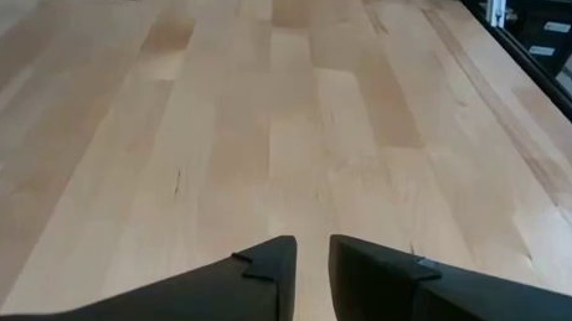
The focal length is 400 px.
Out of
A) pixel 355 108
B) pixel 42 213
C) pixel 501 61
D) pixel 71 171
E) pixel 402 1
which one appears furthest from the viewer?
pixel 402 1

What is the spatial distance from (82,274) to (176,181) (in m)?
0.093

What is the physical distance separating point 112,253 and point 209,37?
0.320 meters

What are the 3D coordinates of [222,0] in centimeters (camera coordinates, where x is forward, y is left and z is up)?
(58.3, 9.1, 22.7)

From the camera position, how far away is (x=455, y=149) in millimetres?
378

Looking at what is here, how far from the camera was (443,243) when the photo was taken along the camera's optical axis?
0.283 metres

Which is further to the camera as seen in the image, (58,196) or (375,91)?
(375,91)

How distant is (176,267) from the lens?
0.235 meters

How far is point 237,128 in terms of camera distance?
35.3 centimetres

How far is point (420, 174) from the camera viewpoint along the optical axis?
341 millimetres

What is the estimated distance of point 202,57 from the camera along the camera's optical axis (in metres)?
0.443

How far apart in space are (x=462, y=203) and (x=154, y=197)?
0.770 ft

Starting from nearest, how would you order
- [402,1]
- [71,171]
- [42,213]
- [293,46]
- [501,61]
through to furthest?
1. [42,213]
2. [71,171]
3. [293,46]
4. [501,61]
5. [402,1]

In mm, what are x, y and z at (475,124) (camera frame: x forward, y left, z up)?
(420, -195, 37)

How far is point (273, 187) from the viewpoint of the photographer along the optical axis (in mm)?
302

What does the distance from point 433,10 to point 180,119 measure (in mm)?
532

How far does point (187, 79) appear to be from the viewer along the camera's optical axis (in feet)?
1.327

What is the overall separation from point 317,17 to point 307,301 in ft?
1.496

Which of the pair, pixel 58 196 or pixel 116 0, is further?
pixel 116 0

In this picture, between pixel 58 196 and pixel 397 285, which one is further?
pixel 58 196

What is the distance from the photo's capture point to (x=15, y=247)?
0.229 m

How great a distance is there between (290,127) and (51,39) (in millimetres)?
283

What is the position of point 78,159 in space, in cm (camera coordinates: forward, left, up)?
(29.5, 15.5, 0.1)
